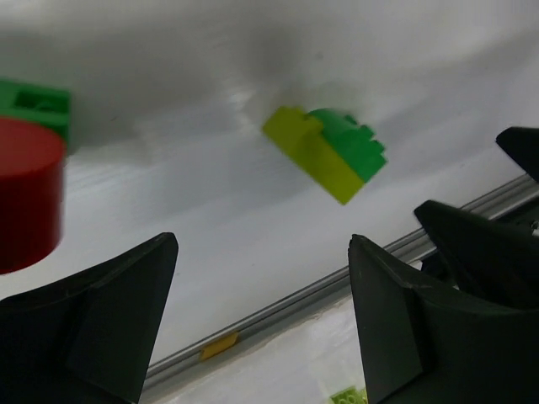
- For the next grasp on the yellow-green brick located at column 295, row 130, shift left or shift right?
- right
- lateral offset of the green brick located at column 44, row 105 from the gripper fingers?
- left by 8.1 cm
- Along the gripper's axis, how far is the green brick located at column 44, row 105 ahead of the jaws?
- around 2.7 cm
